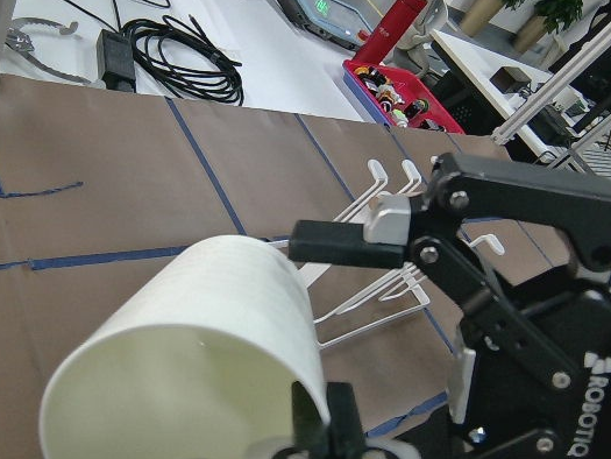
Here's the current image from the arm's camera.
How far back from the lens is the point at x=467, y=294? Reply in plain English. The camera is separated from the point at x=467, y=294 by 6.8 inches.
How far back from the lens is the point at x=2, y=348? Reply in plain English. The camera is separated from the point at x=2, y=348 by 15.3 inches.
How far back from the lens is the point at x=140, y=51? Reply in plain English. The camera is separated from the point at x=140, y=51 by 33.4 inches.
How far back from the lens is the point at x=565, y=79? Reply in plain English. The camera is separated from the point at x=565, y=79 by 46.6 inches.
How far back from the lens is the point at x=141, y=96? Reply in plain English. The camera is separated from the point at x=141, y=96 by 26.4 inches.
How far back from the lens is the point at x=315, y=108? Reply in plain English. The camera is separated from the point at x=315, y=108 by 43.0 inches.
